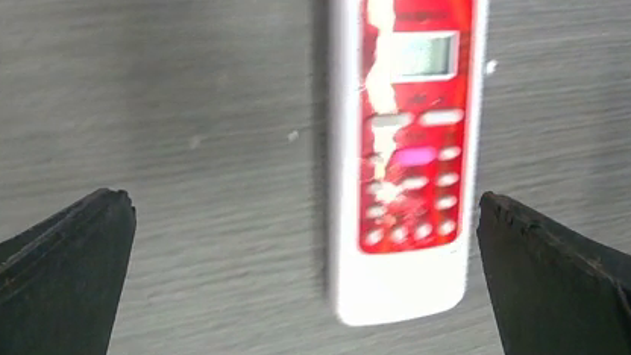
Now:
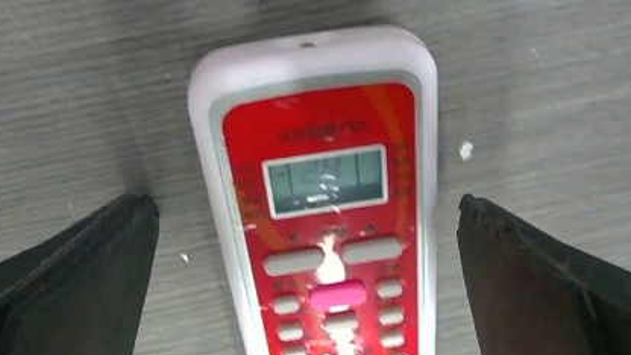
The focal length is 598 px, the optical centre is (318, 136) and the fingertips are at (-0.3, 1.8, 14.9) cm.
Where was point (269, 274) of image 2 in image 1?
[369, 131]
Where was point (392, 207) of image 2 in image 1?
[456, 82]
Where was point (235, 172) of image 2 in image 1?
[361, 41]
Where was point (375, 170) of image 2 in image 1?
[449, 52]
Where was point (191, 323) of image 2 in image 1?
[285, 201]
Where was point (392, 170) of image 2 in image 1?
[459, 52]
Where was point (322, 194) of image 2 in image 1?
[413, 68]
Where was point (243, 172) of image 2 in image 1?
[366, 42]
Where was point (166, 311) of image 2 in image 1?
[269, 186]
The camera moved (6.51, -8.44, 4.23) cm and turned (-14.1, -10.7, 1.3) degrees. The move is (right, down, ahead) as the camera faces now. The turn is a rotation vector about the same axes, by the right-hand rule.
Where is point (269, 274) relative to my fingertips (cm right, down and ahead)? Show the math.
In image 1: (369, 131)
Lens distortion: small
Without the rotation = (369, 131) rotated by (14.1, 10.7, -1.3) degrees = (487, -25)
Parallax in y = -25 - 274 = -299 px
Pixels from centre = -25 - 136 = -161 px
Depth = (focal length * move down - pixels from centre * move ahead) / parallax = (598 * (-8.44) - (-161) * 4.23) / (-299) = (-5047.12 - (-681.03)) / (-299) = -4366.09 / (-299) = 14.6 cm
Right of the camera = (x - centre x) * depth / focal length = (269 - 318) * 14.6 / 598 = -1.2 cm
Down from the camera = (y - centre y) * depth / focal length = (274 - 136) * 14.6 / 598 = 3.4 cm
Offset = (right, down, depth) - fingertips = (-1.2, 3.4, 14.6) - (-0.3, 1.8, 14.9) = (-0.9, 1.6, -0.3) cm
If I closed now, would that point be between the fingertips? yes
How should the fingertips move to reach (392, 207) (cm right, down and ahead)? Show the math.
In image 1: (456, 82)
Lens distortion: small
Without the rotation = (456, 82) rotated by (14.1, 10.7, -1.3) degrees = (590, -87)
Parallax in y = -87 - 207 = -294 px
Pixels from centre = -87 - 136 = -223 px
Depth = (focal length * move down - pixels from centre * move ahead) / parallax = (598 * (-8.44) - (-223) * 4.23) / (-294) = (-5047.12 - (-943.29)) / (-294) = -4103.83 / (-294) = 14.0 cm
Right of the camera = (x - centre x) * depth / focal length = (392 - 318) * 14.0 / 598 = 1.7 cm
Down from the camera = (y - centre y) * depth / focal length = (207 - 136) * 14.0 / 598 = 1.7 cm
Offset = (right, down, depth) - fingertips = (1.7, 1.7, 14.0) - (-0.3, 1.8, 14.9) = (2.0, -0.1, -0.9) cm
If I closed now, would that point be between the fingertips? maybe
